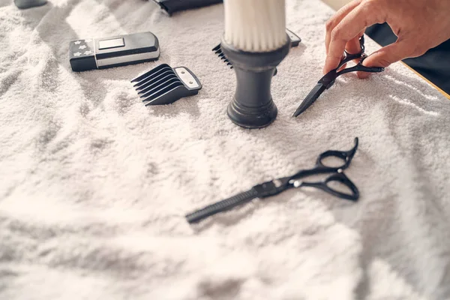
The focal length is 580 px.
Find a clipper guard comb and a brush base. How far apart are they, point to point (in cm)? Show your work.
Clipper guard comb: at (166, 85), depth ≈ 62.3 cm
Brush base: at (253, 85), depth ≈ 55.2 cm
Offset in the image plane ≈ 9.1 cm
Depth offset = 62.3 - 55.2 = 7.1 cm
Straight-line distance = sqrt(offset in the image plane^2 + depth offset^2) = sqrt(9.1^2 + 7.1^2) = 11.5 cm
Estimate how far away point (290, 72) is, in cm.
65.4
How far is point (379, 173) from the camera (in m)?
0.54
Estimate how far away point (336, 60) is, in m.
0.62
